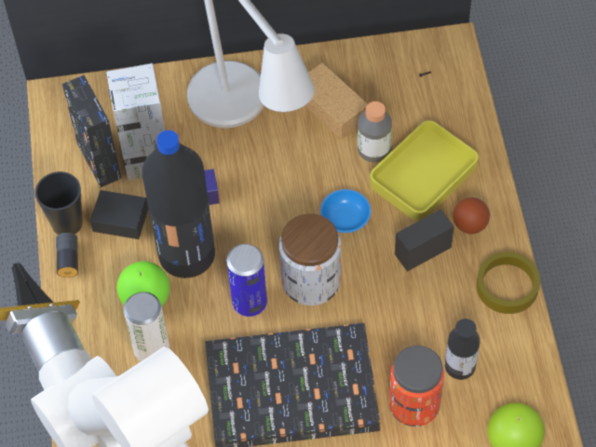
- Next: the jar at column 416, row 386 or the point at column 14, row 239, which is closer to the camera?
- the jar at column 416, row 386
- Need depth of the box at column 119, row 214 from the camera. Use meters. Roughly is fine.
- 2.4 m
- The can at column 145, row 324 is how far from the jar at column 416, row 386 in meters? Roughly is fine.
- 0.4 m
- I want to know how far the can at column 145, row 324 is from the camera. Use meters. Roughly is fine.
- 2.2 m
- What is the depth value of the point at column 359, row 432 in meters? Roughly is fine.
- 2.2 m
- how far the point at column 359, row 432 from the box at column 119, row 214
Use meters. Roughly is fine.
- 0.5 m
